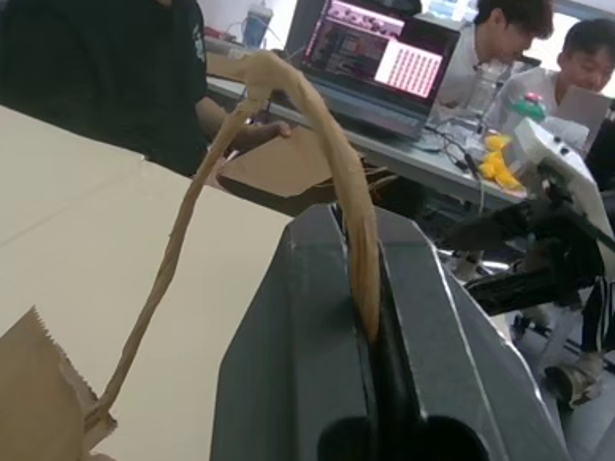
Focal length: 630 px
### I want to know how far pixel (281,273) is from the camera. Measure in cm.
7.2 centimetres

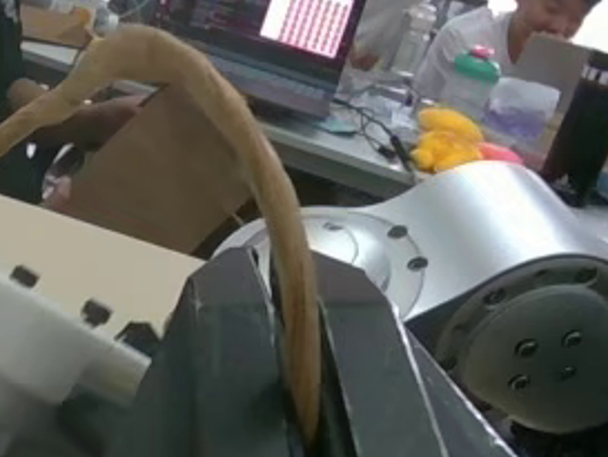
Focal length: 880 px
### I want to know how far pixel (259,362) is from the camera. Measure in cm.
6.9 centimetres

